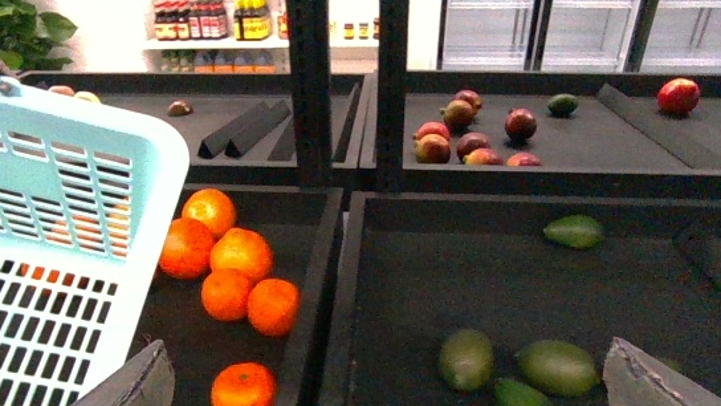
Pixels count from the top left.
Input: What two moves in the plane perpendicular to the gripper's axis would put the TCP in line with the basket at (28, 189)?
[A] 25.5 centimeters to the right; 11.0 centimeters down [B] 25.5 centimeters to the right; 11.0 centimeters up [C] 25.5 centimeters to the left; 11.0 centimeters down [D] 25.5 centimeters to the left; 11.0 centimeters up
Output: C
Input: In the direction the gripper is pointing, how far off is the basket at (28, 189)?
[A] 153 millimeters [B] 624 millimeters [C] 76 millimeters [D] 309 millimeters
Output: D
